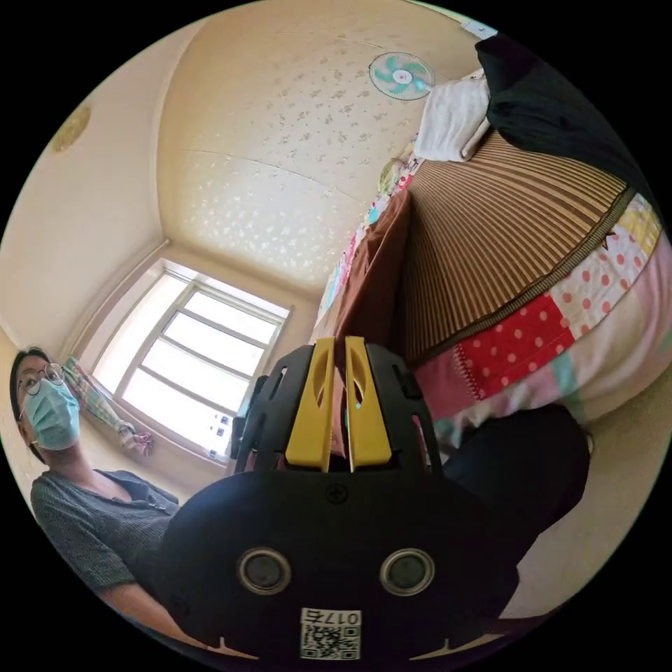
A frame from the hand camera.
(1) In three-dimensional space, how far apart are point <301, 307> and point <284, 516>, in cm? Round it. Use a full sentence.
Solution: Taking depth into account, point <301, 307> and point <284, 516> are 224 centimeters apart.
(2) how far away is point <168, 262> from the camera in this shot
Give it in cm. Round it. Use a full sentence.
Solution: The z-distance from the camera to point <168, 262> is 190 centimeters.
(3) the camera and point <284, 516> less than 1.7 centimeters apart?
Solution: nope
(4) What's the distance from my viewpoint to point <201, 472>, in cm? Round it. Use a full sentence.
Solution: Point <201, 472> appears at a camera distance of 111 centimeters.
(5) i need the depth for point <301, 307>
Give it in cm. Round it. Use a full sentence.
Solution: Seen from the camera, point <301, 307> lies at a depth of 220 centimeters.
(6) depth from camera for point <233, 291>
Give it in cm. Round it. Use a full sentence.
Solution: The depth of point <233, 291> is 209 centimeters.
